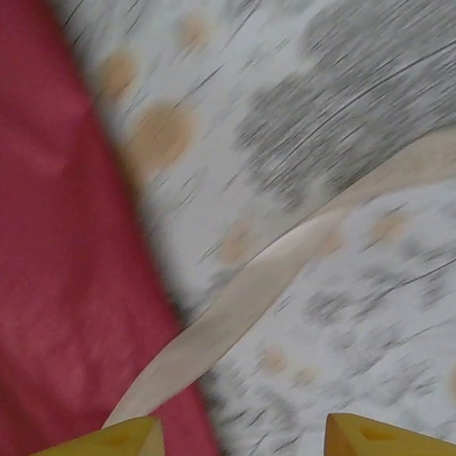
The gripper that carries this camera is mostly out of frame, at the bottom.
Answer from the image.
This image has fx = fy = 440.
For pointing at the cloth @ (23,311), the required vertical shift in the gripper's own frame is down.
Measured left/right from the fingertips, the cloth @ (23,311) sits 12 centimetres to the left.
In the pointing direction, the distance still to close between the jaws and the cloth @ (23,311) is 14 centimetres.
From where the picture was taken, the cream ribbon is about 19 centimetres away.
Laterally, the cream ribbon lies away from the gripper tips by 9 centimetres to the right.
